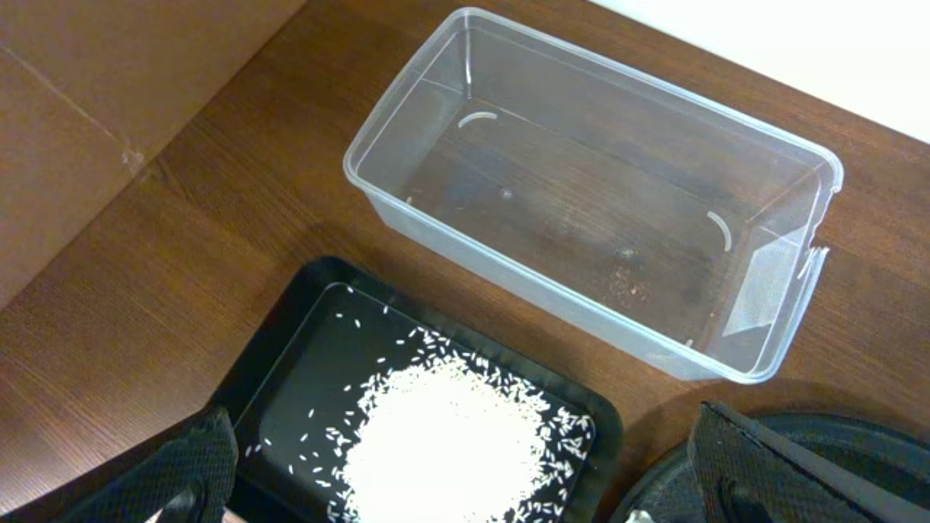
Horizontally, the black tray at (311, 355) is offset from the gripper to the left.
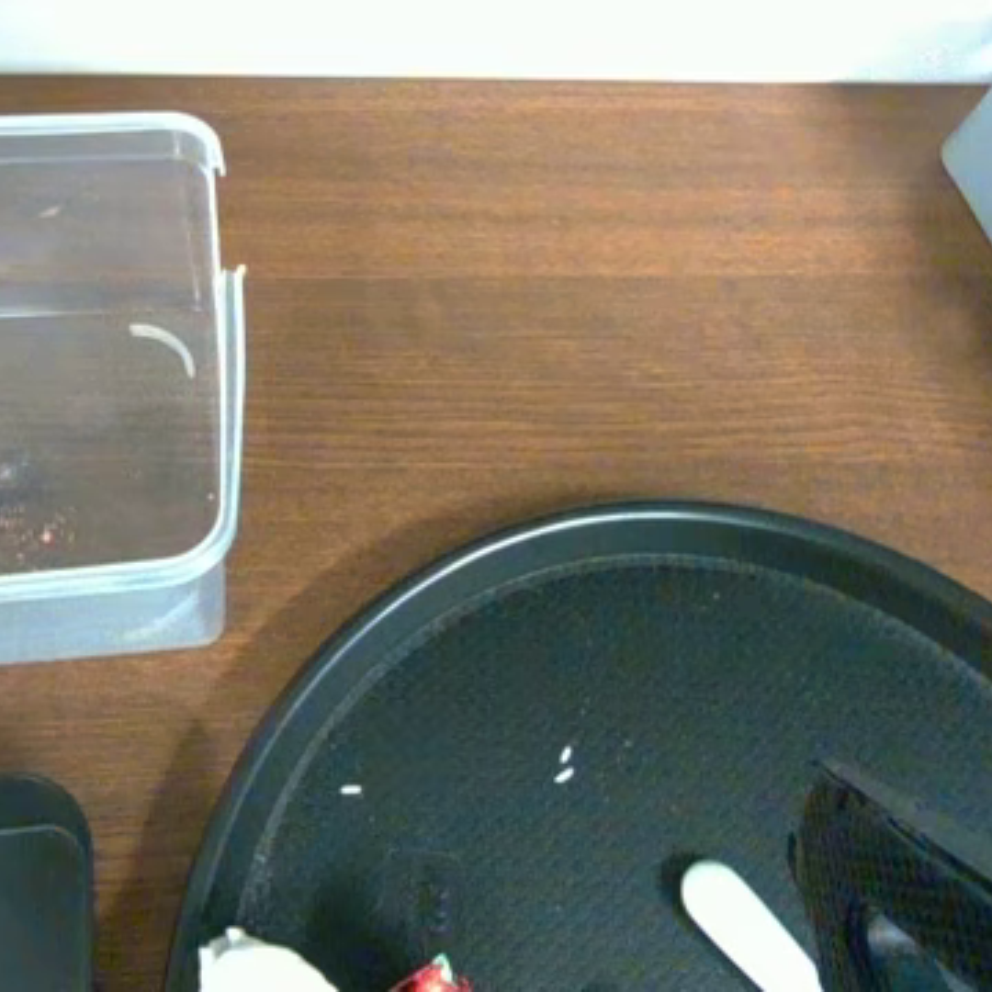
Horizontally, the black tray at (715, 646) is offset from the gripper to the right.
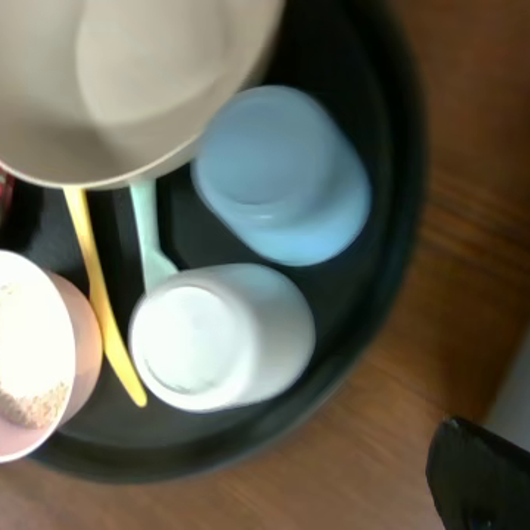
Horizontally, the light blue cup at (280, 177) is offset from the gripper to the right.
